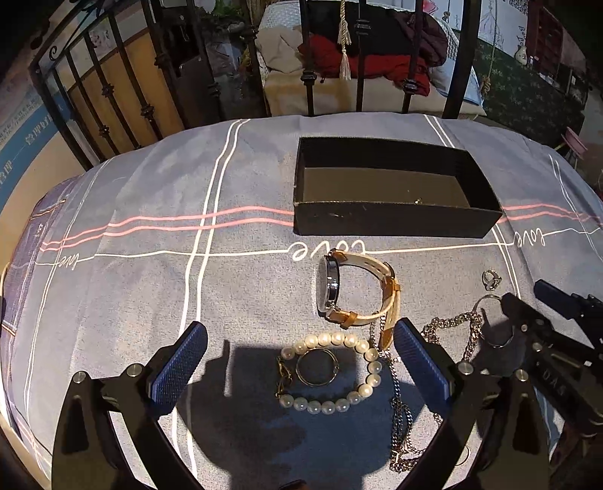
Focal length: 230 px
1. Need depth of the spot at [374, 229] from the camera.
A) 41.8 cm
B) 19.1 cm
B
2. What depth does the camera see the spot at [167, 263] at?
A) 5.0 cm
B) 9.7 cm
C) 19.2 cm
C
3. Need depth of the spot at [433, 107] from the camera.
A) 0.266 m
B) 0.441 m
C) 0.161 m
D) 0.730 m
D
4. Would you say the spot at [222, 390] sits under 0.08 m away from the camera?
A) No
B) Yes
A
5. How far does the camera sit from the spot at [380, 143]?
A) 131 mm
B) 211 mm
B
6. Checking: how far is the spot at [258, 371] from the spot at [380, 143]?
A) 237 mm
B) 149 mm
A
